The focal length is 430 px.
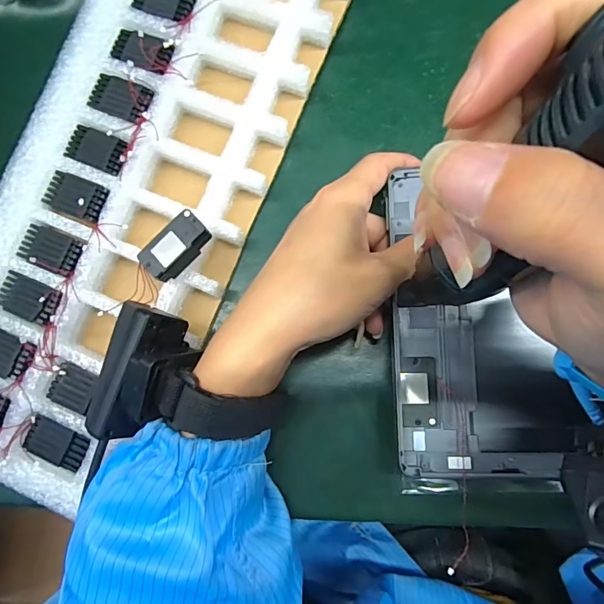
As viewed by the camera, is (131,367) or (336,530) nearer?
(131,367)

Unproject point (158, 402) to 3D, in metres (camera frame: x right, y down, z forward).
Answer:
(-0.070, 0.049, 0.204)

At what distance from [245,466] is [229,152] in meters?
0.18

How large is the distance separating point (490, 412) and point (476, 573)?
8.54 inches

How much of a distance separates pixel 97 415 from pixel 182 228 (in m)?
0.11

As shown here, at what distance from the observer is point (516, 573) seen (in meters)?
0.36

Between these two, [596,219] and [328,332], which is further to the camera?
[328,332]

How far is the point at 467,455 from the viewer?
0.23m

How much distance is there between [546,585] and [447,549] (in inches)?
2.90

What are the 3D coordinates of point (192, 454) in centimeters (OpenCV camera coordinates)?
(-5.1, 7.0, 19.1)

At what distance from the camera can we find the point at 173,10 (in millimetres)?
274

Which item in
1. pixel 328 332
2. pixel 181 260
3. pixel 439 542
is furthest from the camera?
pixel 439 542

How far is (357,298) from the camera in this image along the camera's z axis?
0.650 ft

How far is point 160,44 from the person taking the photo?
265 millimetres

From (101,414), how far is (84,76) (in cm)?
21.3

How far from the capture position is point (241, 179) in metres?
0.26

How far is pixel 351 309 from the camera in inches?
7.82

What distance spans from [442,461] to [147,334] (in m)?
0.17

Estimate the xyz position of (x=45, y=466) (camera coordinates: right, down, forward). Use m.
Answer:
(-0.151, 0.096, 0.241)

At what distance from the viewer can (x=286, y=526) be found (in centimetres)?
23.3

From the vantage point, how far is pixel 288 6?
0.27 meters

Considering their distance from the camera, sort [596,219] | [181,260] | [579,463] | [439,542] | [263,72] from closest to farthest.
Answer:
1. [596,219]
2. [579,463]
3. [181,260]
4. [263,72]
5. [439,542]

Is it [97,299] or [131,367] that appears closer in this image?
[131,367]
